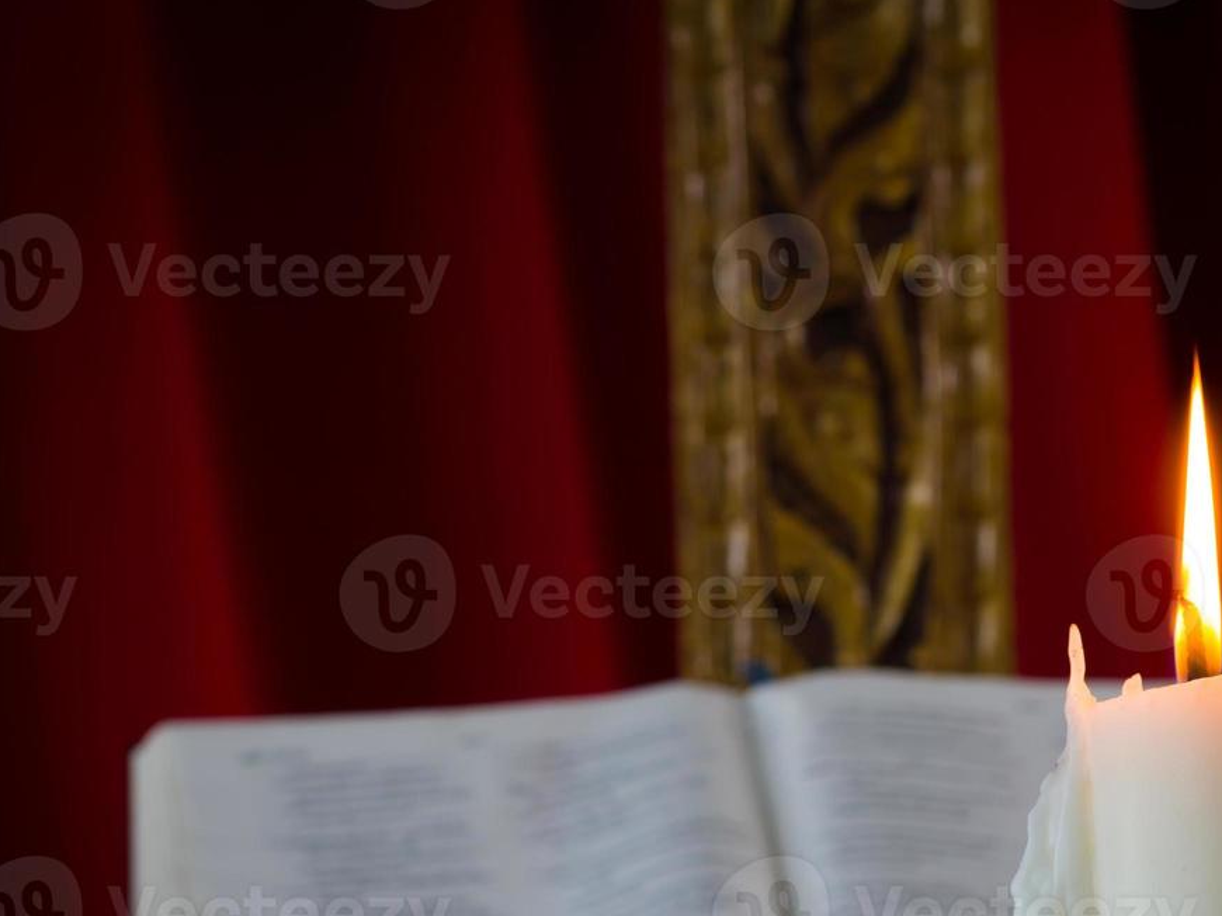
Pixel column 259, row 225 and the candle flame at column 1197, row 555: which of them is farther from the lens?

The more distant is pixel column 259, row 225.

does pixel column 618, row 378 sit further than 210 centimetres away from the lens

no

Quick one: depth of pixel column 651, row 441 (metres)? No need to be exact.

The camera is 1.02 metres from pixel column 651, row 441.

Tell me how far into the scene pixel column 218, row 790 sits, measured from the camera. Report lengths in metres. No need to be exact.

About 0.70 metres from the camera.

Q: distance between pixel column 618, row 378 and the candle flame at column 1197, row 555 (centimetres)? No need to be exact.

Best guess: 63 centimetres.

